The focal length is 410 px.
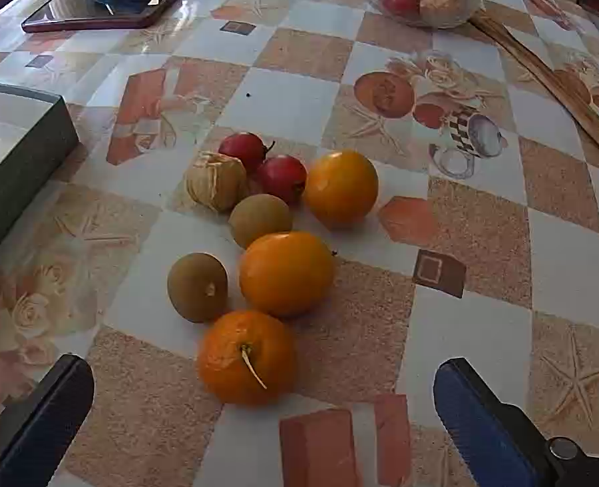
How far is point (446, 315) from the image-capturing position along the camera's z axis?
0.174m

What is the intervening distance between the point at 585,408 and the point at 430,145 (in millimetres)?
169

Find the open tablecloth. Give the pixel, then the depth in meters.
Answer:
[490, 319], 0.174 meters

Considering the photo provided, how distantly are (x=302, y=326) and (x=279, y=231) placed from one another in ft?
0.134

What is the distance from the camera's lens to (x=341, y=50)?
0.283 metres

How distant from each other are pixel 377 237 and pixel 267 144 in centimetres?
8.1

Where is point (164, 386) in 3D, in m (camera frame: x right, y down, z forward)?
(-0.053, 0.057, 0.150)

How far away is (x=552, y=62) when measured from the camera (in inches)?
12.35

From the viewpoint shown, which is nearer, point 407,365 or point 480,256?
point 407,365

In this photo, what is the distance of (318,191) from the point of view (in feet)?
0.584

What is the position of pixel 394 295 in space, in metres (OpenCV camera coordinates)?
(0.042, 0.023, 0.179)

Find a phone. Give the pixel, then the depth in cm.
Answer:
[101, 9], 31.3 cm

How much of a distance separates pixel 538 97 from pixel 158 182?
11.44 inches

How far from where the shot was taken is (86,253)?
0.587 feet

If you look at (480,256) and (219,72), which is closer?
(480,256)

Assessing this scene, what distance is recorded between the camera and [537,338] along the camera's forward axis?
6.65 inches

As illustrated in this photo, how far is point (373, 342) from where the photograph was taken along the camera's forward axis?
0.166 meters

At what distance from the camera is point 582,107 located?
10.27 inches

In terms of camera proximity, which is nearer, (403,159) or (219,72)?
(403,159)
